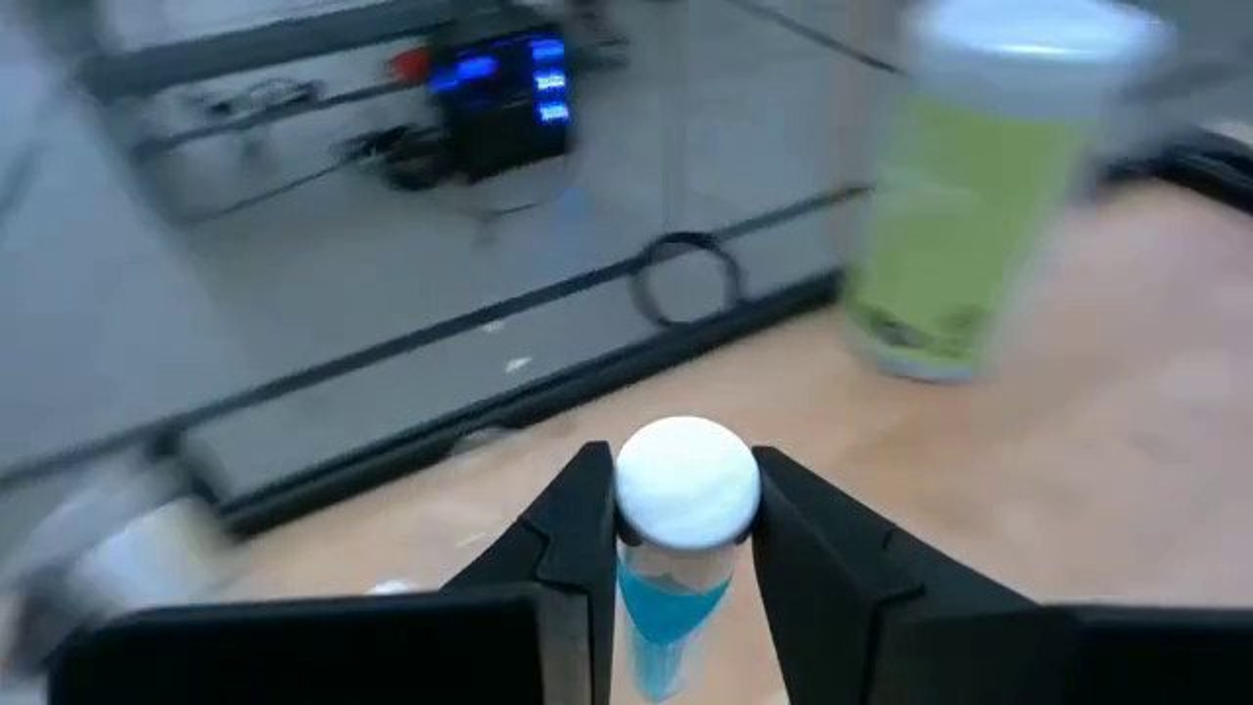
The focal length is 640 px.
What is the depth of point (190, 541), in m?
0.346
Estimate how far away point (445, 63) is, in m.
2.097
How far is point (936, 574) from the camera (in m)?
0.064
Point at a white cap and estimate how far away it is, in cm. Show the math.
Position in the image: (686, 476)
Edge pixels: (615, 483), (758, 483)
Size in the image = 758 − 615 = 143 px
Actual size ≈ 2.1 cm
Depth = focal length × actual size / size in the image = 640 × 2.1 / 143 = 9.4 cm
